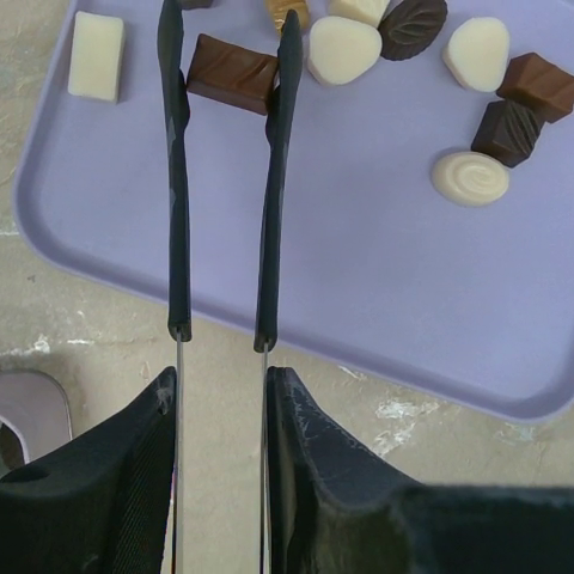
Relative to the dark brown square chocolate at [512, 124], the tweezers at [177, 98] in camera depth is closer.
Compared with the tweezers at [177, 98], the dark brown square chocolate at [512, 124] sits to the right in the photo.
Since the purple tray at [452, 298] won't move, the tweezers at [177, 98] must go to the right in the image to meet it.
